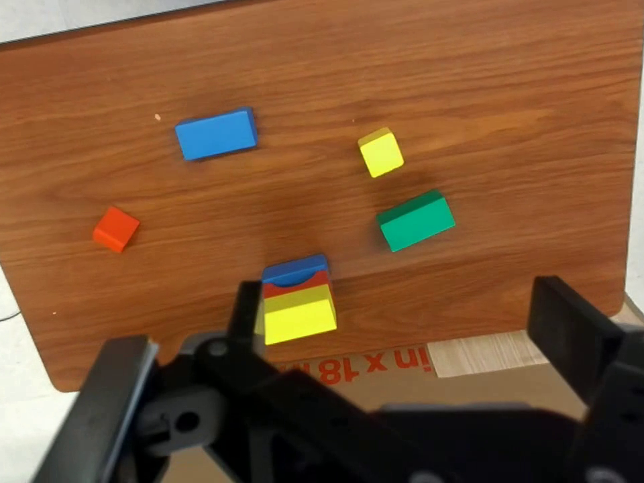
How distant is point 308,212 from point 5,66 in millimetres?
279

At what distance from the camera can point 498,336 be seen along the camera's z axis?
0.499 metres

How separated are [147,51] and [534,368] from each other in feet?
1.436

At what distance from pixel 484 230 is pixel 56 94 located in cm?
39.3

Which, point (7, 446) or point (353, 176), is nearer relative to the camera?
point (353, 176)

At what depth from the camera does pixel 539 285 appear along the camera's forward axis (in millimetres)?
154

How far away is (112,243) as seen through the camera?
0.440 meters

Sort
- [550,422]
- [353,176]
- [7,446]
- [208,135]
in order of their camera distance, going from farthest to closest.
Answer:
1. [7,446]
2. [353,176]
3. [208,135]
4. [550,422]

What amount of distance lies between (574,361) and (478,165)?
12.75 inches

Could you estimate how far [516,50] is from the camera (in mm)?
400

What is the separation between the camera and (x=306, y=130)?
423 millimetres

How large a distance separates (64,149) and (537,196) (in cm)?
42.2

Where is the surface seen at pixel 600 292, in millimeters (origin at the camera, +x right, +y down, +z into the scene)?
(269, 49, 478)

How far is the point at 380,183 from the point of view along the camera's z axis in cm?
44.2

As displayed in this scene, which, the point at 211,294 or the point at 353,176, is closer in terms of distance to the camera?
the point at 353,176

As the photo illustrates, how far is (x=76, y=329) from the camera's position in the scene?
0.499 m

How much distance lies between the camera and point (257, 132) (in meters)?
0.423

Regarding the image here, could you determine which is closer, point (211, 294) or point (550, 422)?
point (550, 422)

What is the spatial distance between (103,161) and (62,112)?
50 mm

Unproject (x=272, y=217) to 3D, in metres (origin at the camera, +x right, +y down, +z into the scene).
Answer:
(-0.046, -0.023, 0.454)

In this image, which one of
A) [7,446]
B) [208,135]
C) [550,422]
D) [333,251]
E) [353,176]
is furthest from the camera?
[7,446]

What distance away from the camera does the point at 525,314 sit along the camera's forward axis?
0.489 meters

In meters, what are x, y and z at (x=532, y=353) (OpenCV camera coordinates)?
(0.200, 0.106, 0.470)
